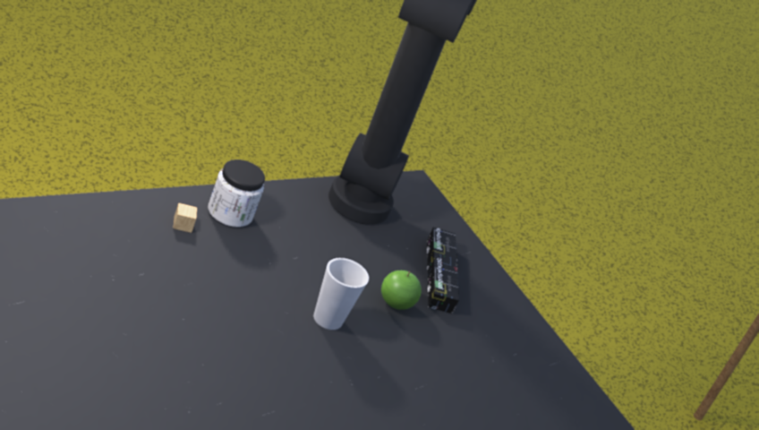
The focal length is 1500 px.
The jar near (236,193) has a depth from the camera of 8.7 ft.
The box near (442,270) and the cup near (339,292) sit about 1.0 ft from each other.
In the depth comparison of the spot at (298,20) and the cube near (184,218), the closer one is the cube near (184,218).
The spot at (34,223) has a depth from the camera of 8.3 ft.
The depth gap between the box near (442,270) and the farther spot at (636,14) is 12.2 ft.
The cup near (339,292) appears at a camera distance of 8.2 ft.
From the viewpoint of this photo, the spot at (373,202) is 9.4 ft away.
From where the picture was taken, the spot at (415,24) is about 8.3 ft away.
